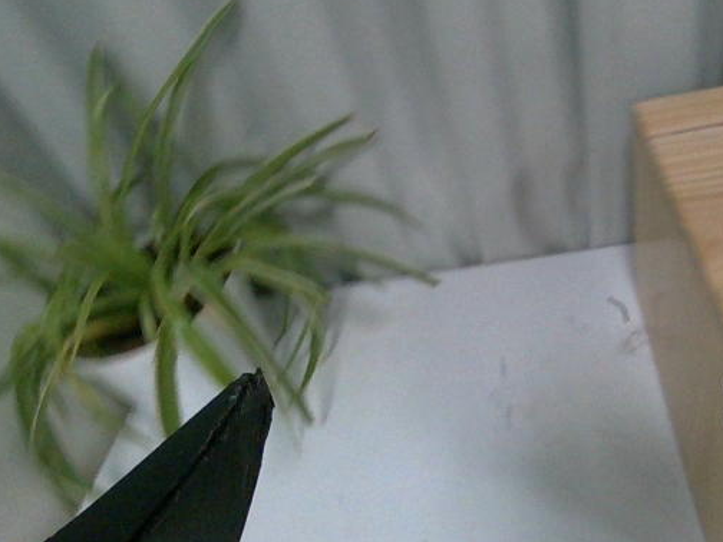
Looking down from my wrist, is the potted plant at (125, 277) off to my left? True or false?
true
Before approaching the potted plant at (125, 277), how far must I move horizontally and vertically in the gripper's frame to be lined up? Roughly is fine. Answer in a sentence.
Go 10 inches left and 7 inches down.
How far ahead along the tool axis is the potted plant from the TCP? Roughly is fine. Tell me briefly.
Around 12 inches forward.
